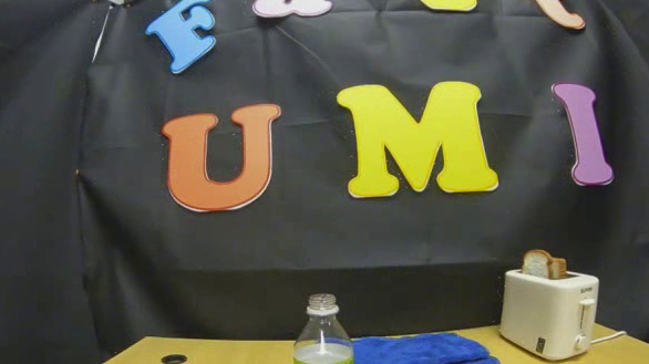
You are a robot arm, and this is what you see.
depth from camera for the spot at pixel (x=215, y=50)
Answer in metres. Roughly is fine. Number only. 0.86
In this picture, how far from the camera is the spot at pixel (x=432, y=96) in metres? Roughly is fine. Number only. 0.75
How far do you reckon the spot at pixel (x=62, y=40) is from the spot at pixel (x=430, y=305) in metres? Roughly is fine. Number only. 1.24
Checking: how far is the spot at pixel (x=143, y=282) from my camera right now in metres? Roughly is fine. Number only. 0.68
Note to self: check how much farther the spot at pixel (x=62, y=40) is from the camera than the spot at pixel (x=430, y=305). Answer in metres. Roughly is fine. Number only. 0.12
